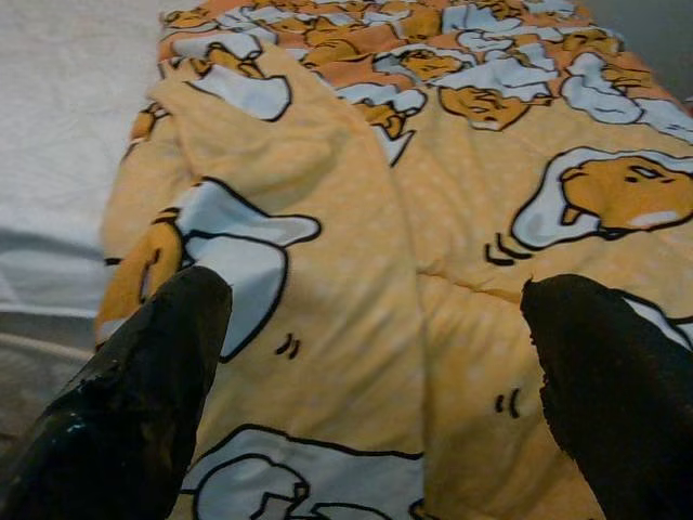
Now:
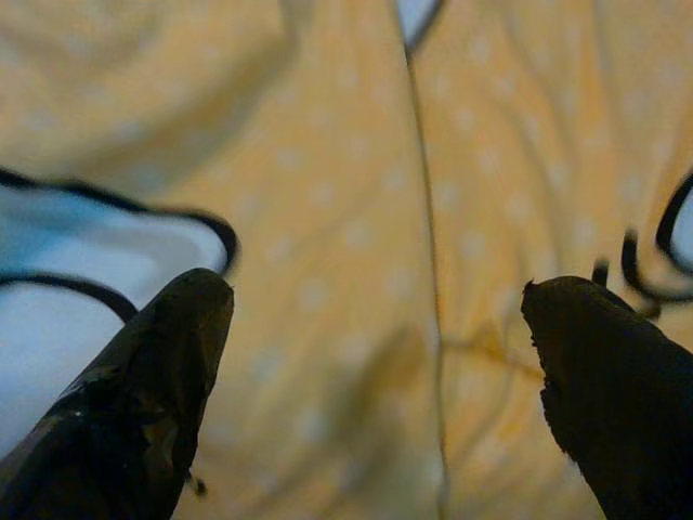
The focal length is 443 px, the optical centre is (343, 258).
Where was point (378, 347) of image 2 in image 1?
[390, 266]
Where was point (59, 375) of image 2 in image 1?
[248, 261]
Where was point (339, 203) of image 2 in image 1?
[365, 216]
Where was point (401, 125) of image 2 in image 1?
[390, 191]
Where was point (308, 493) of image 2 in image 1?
[361, 322]
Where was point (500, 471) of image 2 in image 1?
[450, 317]
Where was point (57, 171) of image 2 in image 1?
[242, 190]
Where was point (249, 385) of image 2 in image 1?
[334, 272]
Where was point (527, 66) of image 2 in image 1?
[446, 173]
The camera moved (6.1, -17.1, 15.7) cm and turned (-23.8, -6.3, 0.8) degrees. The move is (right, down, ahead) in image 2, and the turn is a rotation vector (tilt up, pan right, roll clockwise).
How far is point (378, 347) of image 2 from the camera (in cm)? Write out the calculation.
Match in image 1: (390, 266)
Lens distortion: small
Without the rotation = (390, 266) rotated by (23.8, 6.3, -0.8) degrees = (446, 69)
Disparity in y = 69 − 347 = -278 px
Pixels from centre = 69 − 258 = -189 px
Depth = (focal length × move down − pixels from centre × move ahead) / disparity = (443 × (-17.1) − (-189) × 15.7) / (-278) = (-7575.3 − (-2967.3)) / (-278) = -4608 / (-278) = 16.6 cm
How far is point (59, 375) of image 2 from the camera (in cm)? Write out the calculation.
Match in image 1: (248, 261)
Lens distortion: small
Without the rotation = (248, 261) rotated by (23.8, 6.3, -0.8) degrees = (291, 69)
Disparity in y = 69 − 375 = -306 px
Pixels from centre = 69 − 258 = -189 px
Depth = (focal length × move down − pixels from centre × move ahead) / disparity = (443 × (-17.1) − (-189) × 15.7) / (-306) = (-7575.3 − (-2967.3)) / (-306) = -4608 / (-306) = 15.1 cm
